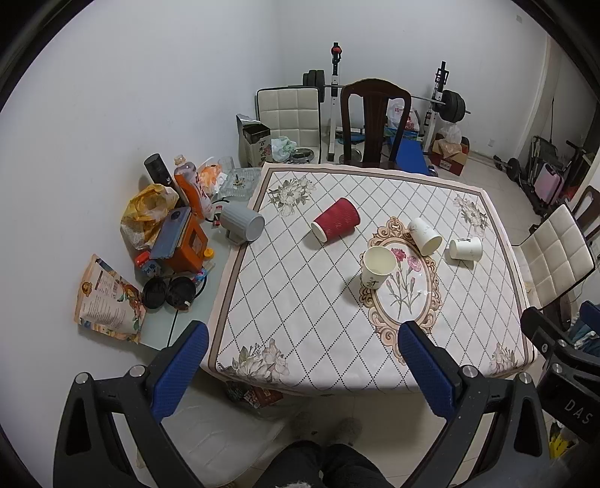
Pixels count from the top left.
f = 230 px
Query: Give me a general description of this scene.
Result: A table with a patterned cloth stands in a white-walled room, with several cups on it, some of them lying on their sides. A cluttered surface with bags, bottles and other household items is beside it on the left. Chairs and a barbell on a rack are in the background.
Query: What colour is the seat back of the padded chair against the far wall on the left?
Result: White or cream
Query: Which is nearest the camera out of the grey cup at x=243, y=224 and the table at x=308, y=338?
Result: The table.
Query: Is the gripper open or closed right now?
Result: The gripper is open, with its blue-padded fingers spread wide apart.
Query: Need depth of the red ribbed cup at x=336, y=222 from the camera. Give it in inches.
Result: 22.5 in.
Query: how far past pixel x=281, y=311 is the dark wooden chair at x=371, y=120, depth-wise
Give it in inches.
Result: 24.9 in.
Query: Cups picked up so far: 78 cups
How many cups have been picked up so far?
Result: 78 cups
